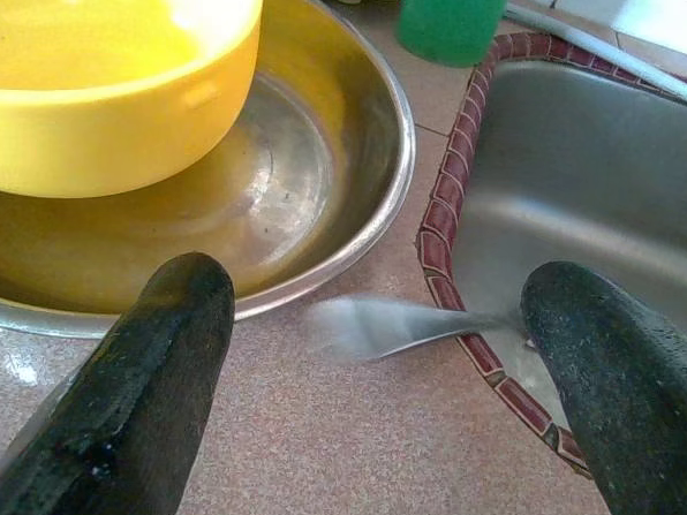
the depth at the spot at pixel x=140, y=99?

Around 10.4 cm.

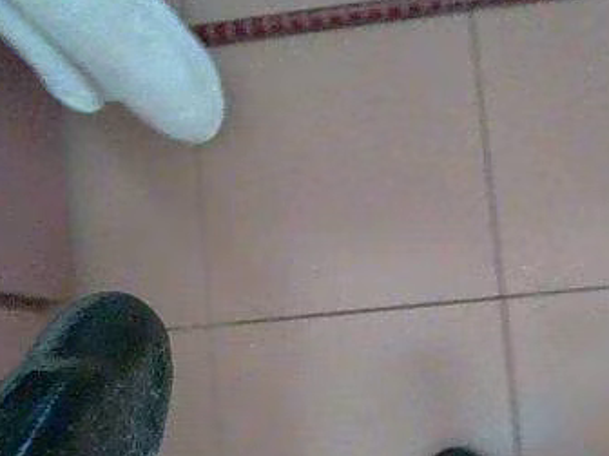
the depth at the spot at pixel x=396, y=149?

Around 74.1 cm.

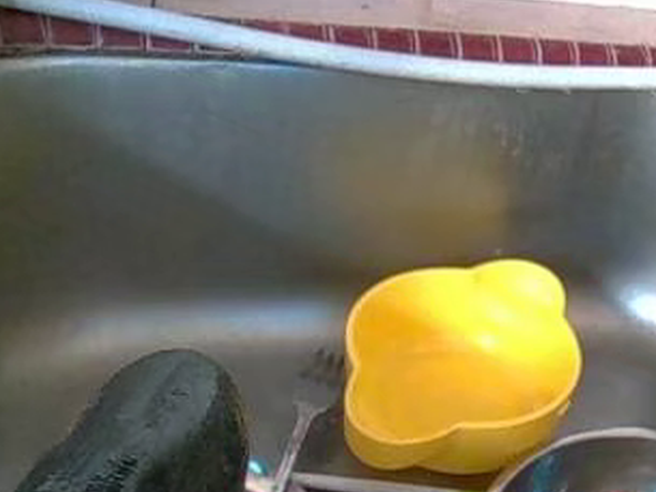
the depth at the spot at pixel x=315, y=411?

Around 40.8 cm.

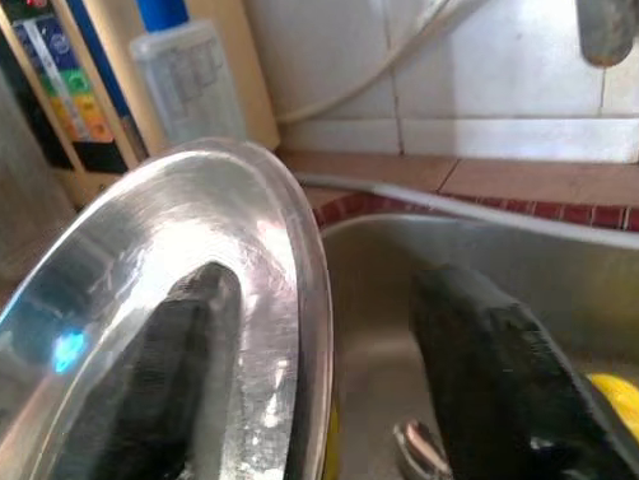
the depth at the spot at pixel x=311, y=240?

Around 11.1 cm.

